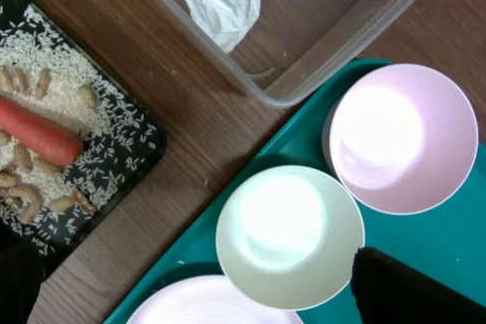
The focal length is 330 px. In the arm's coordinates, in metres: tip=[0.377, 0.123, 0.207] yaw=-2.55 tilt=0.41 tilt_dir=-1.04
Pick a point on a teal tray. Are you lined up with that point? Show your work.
Teal tray: at (455, 241)
Going straight down, the gripper lands at: (190, 169)
Offset right in the picture ≈ 0.252 m
Offset up in the picture ≈ -0.067 m
Picture right, in the arm's axes = (cos(yaw), sin(yaw)) = (cos(-2.55), sin(-2.55)) = (-0.830, -0.558)
Picture up, in the arm's axes = (-sin(yaw), cos(yaw)) = (0.558, -0.830)
Move = offset right · picture right + offset up · picture up = 0.252 · (-0.830, -0.558) + (-0.067) · (0.558, -0.830) = (-0.247, -0.085) m
New position = tip + move = (0.377, 0.123) + (-0.247, -0.085) = (0.130, 0.038) m
Length of the move = √((-0.247)² + (-0.085)²) = 0.261 m
Lined up (within 0.02 m)? 0.261 ≥ 0.02, so no
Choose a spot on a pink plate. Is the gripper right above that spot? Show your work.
Pink plate: at (202, 300)
Going straight down, the gripper lands at: (190, 169)
Offset right in the picture ≈ 0.012 m
Offset up in the picture ≈ -0.124 m
Picture right, in the arm's axes = (cos(yaw), sin(yaw)) = (cos(-2.55), sin(-2.55)) = (-0.830, -0.558)
Picture up, in the arm's axes = (-sin(yaw), cos(yaw)) = (0.558, -0.830)
Move = offset right · picture right + offset up · picture up = 0.012 · (-0.830, -0.558) + (-0.124) · (0.558, -0.830) = (-0.079, 0.096) m
New position = tip + move = (0.377, 0.123) + (-0.079, 0.096) = (0.298, 0.219) m
Length of the move = √((-0.079)² + 0.096²) = 0.124 m
Lined up (within 0.02 m)? 0.124 ≥ 0.02, so no
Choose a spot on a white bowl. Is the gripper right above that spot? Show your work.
White bowl: at (290, 236)
Going straight down, the gripper lands at: (190, 169)
Offset right in the picture ≈ 0.091 m
Offset up in the picture ≈ -0.060 m
Picture right, in the arm's axes = (cos(yaw), sin(yaw)) = (cos(-2.55), sin(-2.55)) = (-0.830, -0.558)
Picture up, in the arm's axes = (-sin(yaw), cos(yaw)) = (0.558, -0.830)
Move = offset right · picture right + offset up · picture up = 0.091 · (-0.830, -0.558) + (-0.060) · (0.558, -0.830) = (-0.109, -0.001) m
New position = tip + move = (0.377, 0.123) + (-0.109, -0.001) = (0.268, 0.122) m
Length of the move = √((-0.109)² + (-0.001)²) = 0.109 m
Lined up (within 0.02 m)? 0.109 ≥ 0.02, so no
